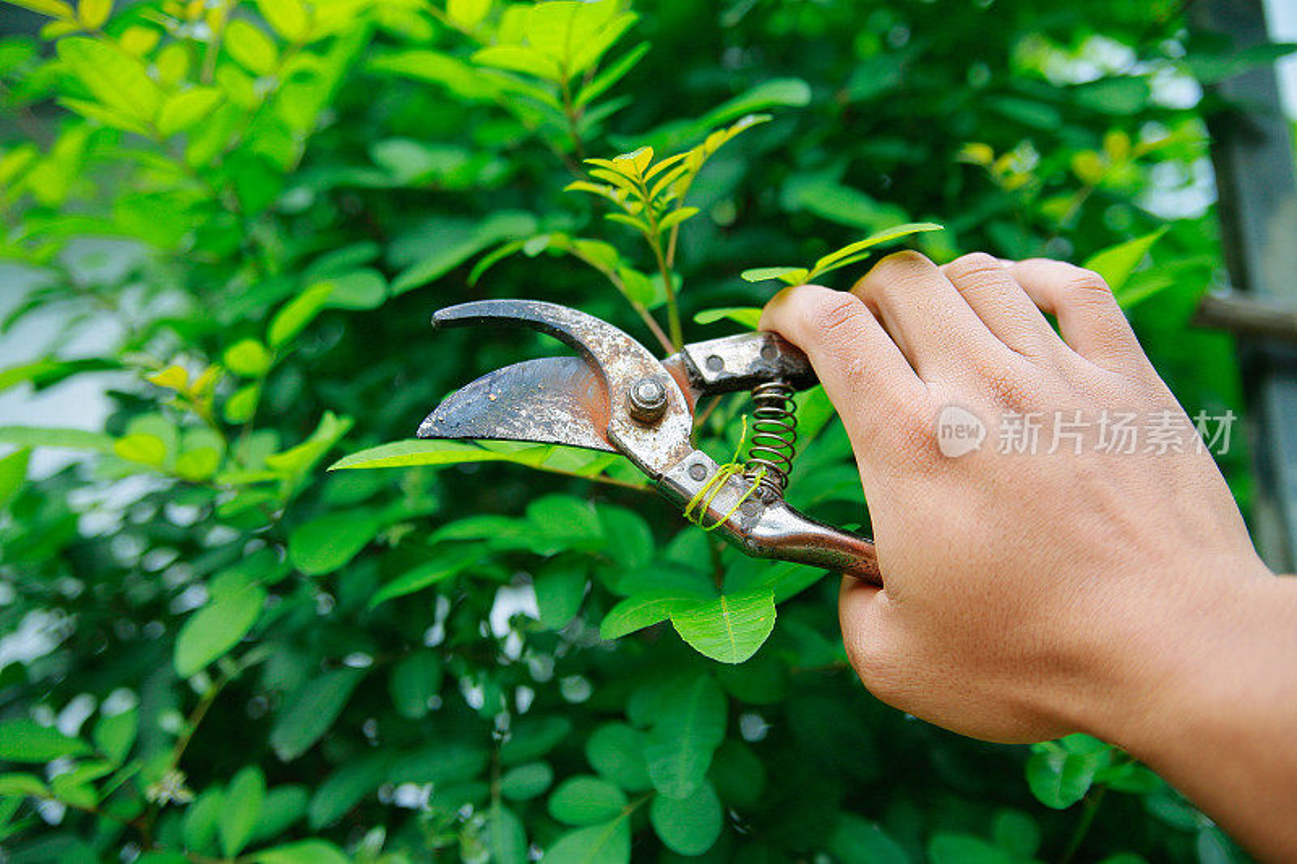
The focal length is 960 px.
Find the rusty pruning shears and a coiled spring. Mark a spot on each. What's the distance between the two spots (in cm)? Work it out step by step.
Rusty pruning shears: at (655, 420), depth ~ 26.5 cm
Coiled spring: at (772, 435), depth ~ 27.5 cm
Difference across the image ~ 3.4 cm
Depth difference = 27.5 - 26.5 = 1.0 cm
Distance = sqrt(difference across the image**2 + depth difference**2) = sqrt(3.4**2 + 1.0**2) = 3.5 cm
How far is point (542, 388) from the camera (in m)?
0.269
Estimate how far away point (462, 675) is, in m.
0.344
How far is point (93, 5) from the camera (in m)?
0.329
